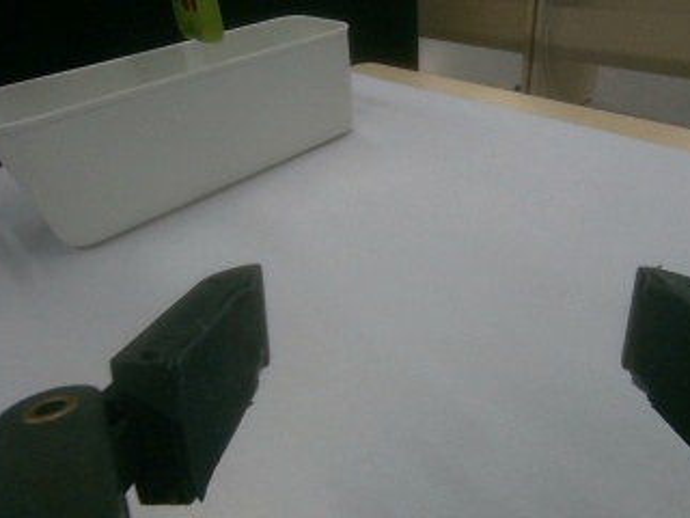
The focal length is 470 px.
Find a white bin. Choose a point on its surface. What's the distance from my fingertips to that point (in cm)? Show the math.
Where the fingertips would meet: at (439, 285), depth ≈ 11.2 cm
White bin: at (121, 134), depth ≈ 31.0 cm
Ahead = object depth - fingertip depth = 31.0 - 11.2 = 19.8 cm
Right of the fingertips ≈ -19.6 cm
Down from the fingertips ≈ -8.9 cm
Distance = sqrt(ahead^2 + right^2 + down^2) = sqrt(19.8^2 + (-19.6)^2 + (-8.9)^2) = 29.2 cm
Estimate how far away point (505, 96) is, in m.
0.566
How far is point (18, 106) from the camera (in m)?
0.340
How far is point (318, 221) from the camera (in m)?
0.339
